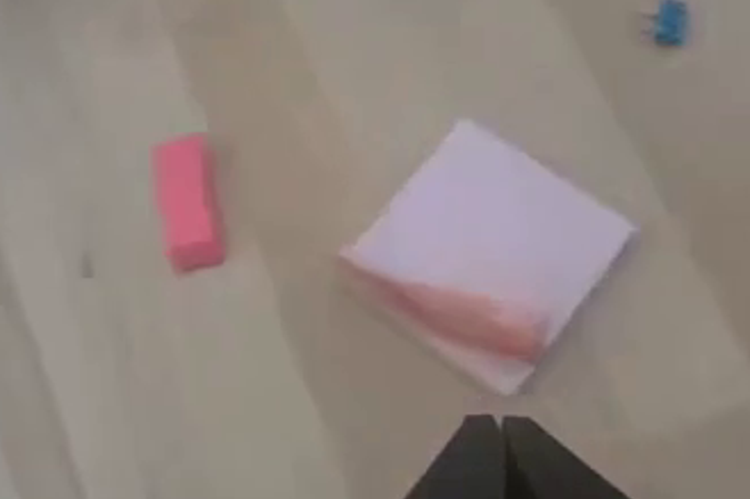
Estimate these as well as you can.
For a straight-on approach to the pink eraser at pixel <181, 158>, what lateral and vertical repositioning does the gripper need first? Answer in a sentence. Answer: Shift 10.3cm left and 1.9cm up.
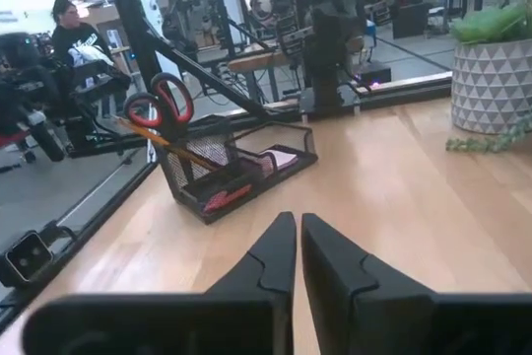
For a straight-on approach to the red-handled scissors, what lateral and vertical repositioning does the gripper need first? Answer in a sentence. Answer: Shift 14.5cm left and 0.9cm up.
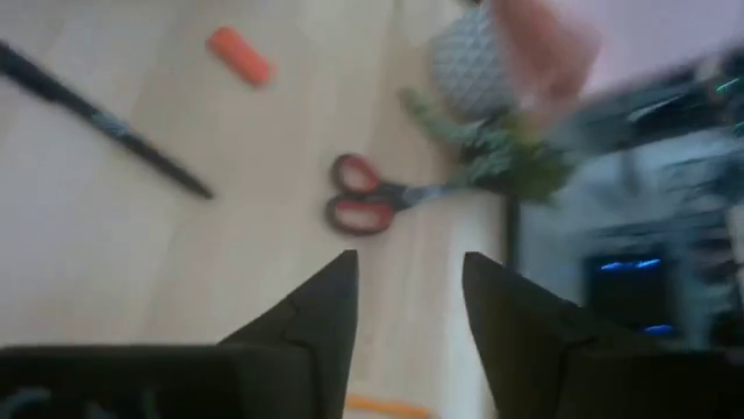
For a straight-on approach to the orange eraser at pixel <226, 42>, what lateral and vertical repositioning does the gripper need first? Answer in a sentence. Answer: Shift 12.1cm left and 7.4cm up.
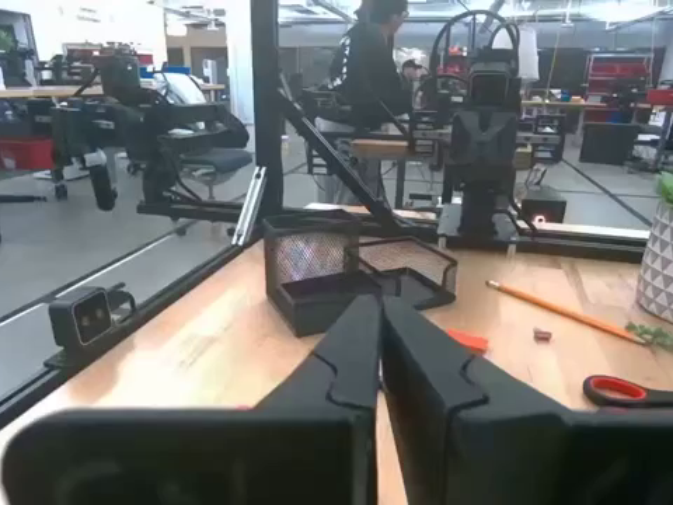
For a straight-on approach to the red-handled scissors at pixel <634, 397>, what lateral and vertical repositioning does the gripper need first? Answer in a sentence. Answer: Shift 24.1cm right and 19.2cm down.
